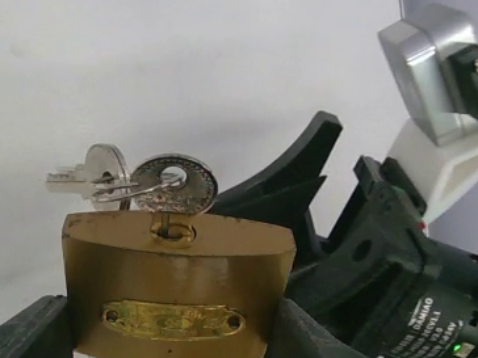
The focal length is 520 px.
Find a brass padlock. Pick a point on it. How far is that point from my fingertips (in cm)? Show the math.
Where the fingertips would meet: pixel (172, 304), depth ≈ 15.0 cm
Brass padlock: pixel (170, 289), depth ≈ 12.3 cm
Forward = object depth - fingertip depth = 12.3 - 15.0 = -2.7 cm
Right of the fingertips ≈ 0.0 cm
Down from the fingertips ≈ -0.7 cm
Distance = √(forward² + right² + down²) = √((-2.7)² + 0.0² + (-0.7)²) = 2.8 cm
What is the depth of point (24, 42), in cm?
32.2
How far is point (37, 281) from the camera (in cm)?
33.4
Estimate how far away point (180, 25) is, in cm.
39.3
